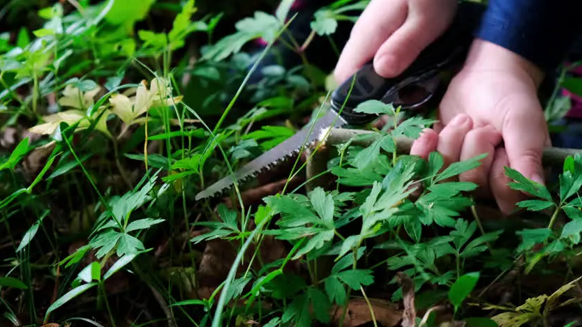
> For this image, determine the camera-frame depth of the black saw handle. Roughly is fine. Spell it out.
sixty-two centimetres
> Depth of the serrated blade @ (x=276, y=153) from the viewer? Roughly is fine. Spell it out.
fifty-six centimetres
